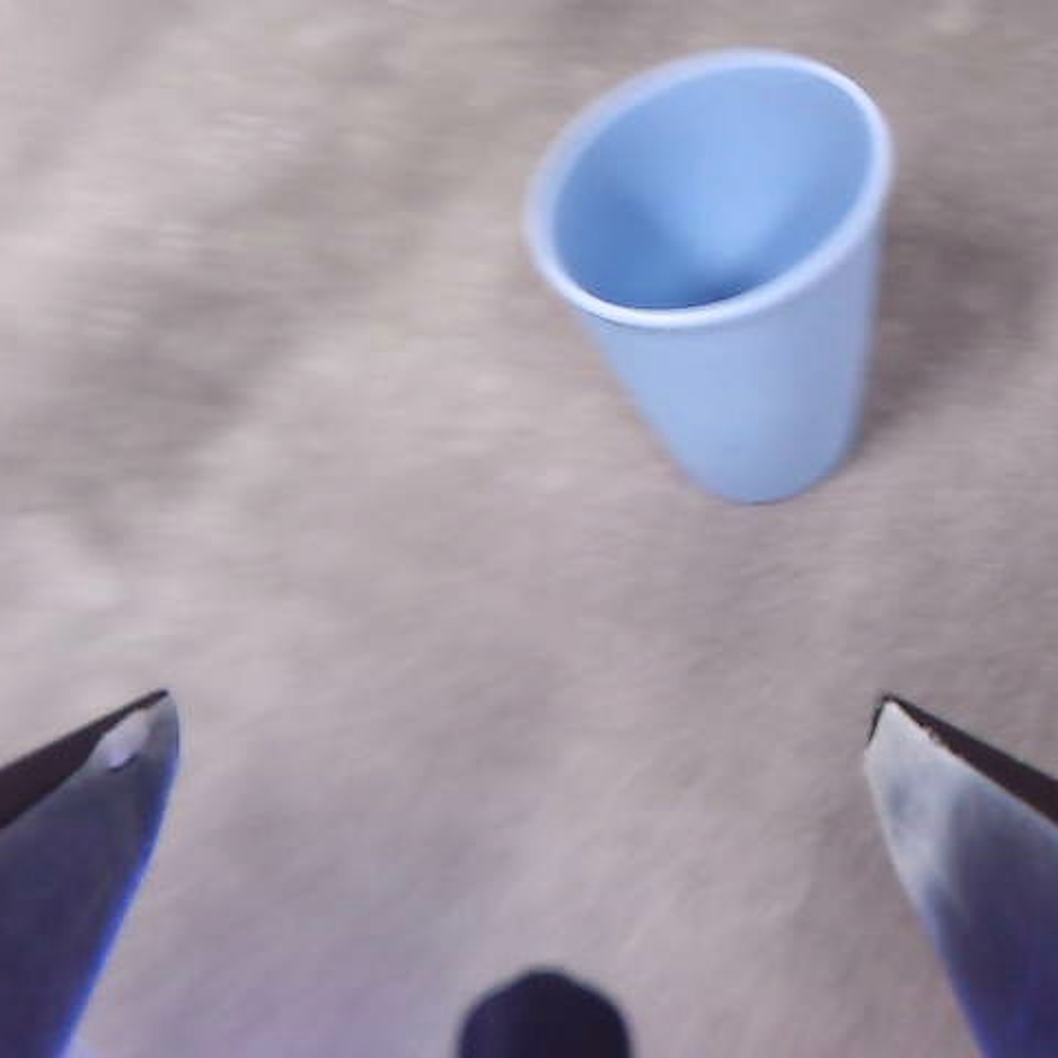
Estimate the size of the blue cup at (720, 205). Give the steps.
Physical size ≈ 10.5 cm
Opposite edges: (631, 81), (861, 401)
Size in pixels = √((861 − 631)² + (401 − 81)²) = 394 px
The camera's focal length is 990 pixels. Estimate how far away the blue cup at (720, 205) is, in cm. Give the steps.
Depth = focal length × physical size ÷ size in pixels = 990 × 10.5 ÷ 394 = 26.4 cm
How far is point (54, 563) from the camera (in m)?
0.396
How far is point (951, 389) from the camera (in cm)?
30.2
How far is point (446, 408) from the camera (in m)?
0.367
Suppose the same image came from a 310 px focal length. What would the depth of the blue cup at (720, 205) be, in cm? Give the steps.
Depth = focal length × physical size ÷ size in pixels = 310 × 10.5 ÷ 394 = 8.3 cm
